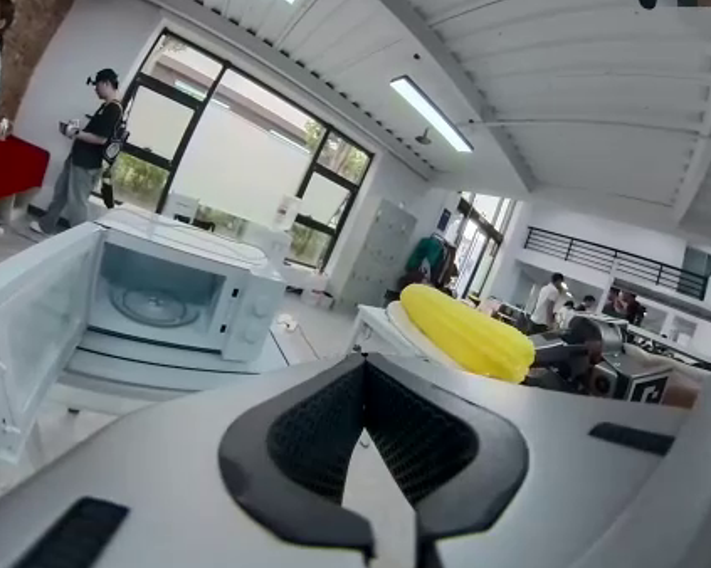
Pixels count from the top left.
Could you figure out which of pixel (320, 54) and the microwave at (173, 296) is farther away? Answer in a sentence. -> When pixel (320, 54) and the microwave at (173, 296) are compared by camera distance, the farther is pixel (320, 54).
Estimate how far from the lens pixel (513, 214) is. (Unit: meters) Answer in a sentence. -> The camera sees pixel (513, 214) at a depth of 5.73 m.
what is distance of pixel (481, 264) to the camera
(Unit: meters) Answer in a sentence. -> The camera is separated from pixel (481, 264) by 6.16 m.
